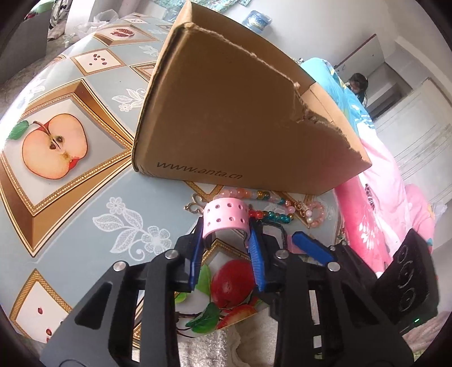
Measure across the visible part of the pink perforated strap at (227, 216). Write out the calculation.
True size ~ 3.0 cm
Endpoints: (203, 218), (248, 215)
Size in the image = sqrt((248 - 203)**2 + (218 - 215)**2) = 45 px
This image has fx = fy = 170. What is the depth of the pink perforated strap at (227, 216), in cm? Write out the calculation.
Distance = focal length * true size / size in the image = 170 * 3.0 / 45 = 11.3 cm
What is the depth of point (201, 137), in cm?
10.1
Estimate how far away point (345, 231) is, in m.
0.276
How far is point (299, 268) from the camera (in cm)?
6.6
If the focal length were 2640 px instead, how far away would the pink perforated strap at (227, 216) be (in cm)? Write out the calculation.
Distance = focal length * true size / size in the image = 2640 * 3.0 / 45 = 176.0 cm
